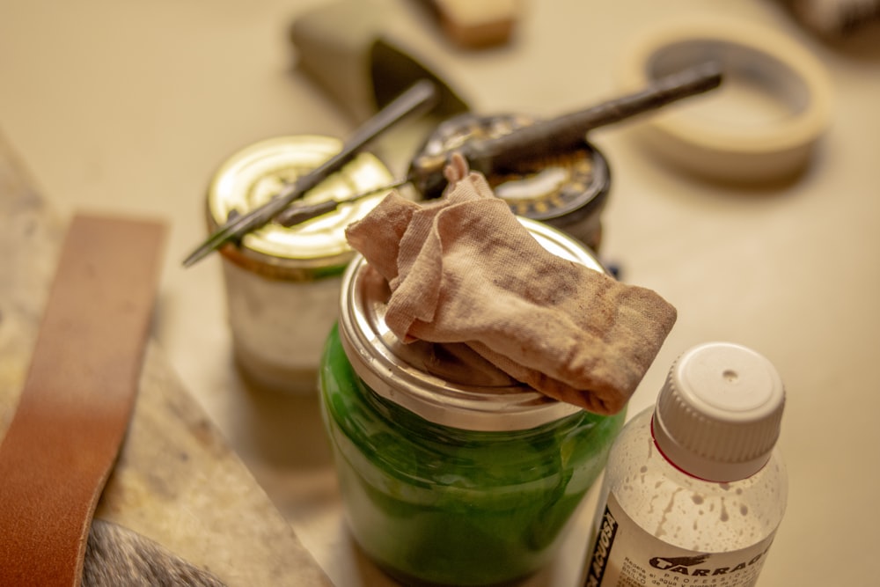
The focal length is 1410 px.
| width across the gold jar lid near <269, 180> | 0.062 m |
| width of the roll of masking tape in scene | 0.091 m |
| the small jar with gold lid near <287, 255> max extent | 0.085 m |
| the roll of masking tape-the gold jar lid near <269, 180> closer to camera | the gold jar lid |
